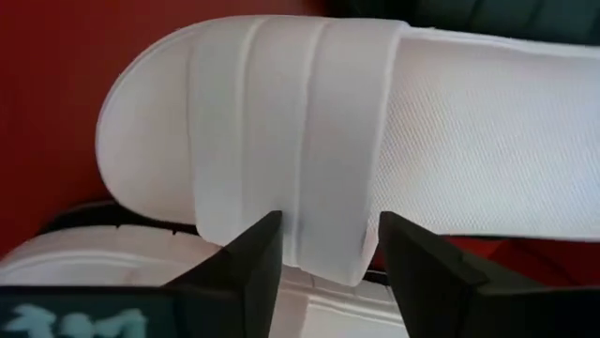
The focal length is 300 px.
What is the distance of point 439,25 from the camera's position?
0.465ft

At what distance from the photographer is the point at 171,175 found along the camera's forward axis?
14.3 centimetres

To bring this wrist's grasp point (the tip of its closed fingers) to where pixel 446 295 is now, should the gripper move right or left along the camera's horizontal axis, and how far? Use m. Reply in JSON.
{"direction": "right", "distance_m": 0.021}

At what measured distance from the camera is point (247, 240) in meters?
0.079

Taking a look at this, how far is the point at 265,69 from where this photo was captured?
110 mm

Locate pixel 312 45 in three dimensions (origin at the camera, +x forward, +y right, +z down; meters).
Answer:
(0.107, 0.004, -0.044)

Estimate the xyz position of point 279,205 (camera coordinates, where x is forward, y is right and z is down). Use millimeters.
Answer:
(125, -9, 14)

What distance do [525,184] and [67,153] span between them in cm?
23.6

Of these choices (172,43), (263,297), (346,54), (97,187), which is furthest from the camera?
(97,187)

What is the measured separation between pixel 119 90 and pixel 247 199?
2.89 inches

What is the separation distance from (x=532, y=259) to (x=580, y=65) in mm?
169

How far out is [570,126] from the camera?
0.394 feet

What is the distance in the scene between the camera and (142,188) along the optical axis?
0.146 m

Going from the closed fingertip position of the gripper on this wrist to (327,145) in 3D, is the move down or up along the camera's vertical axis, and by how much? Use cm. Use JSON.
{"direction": "up", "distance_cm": 2.8}

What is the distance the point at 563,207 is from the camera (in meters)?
0.131

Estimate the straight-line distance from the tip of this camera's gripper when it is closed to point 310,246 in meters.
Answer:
0.023

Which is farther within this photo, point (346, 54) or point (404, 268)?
point (346, 54)

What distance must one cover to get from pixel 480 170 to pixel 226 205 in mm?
109

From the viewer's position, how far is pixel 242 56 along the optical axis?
111 mm

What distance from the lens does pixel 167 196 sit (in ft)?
0.484

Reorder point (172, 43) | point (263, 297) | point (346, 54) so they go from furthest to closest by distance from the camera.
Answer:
point (172, 43), point (346, 54), point (263, 297)

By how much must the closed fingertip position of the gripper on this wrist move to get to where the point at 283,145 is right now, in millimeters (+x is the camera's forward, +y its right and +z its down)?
(7, -17, -28)

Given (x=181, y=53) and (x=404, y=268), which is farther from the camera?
(x=181, y=53)

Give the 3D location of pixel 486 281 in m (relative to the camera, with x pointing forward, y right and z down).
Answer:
(0.059, 0.036, 0.022)

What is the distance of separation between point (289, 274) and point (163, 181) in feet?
0.248

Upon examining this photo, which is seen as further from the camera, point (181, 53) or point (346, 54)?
point (181, 53)
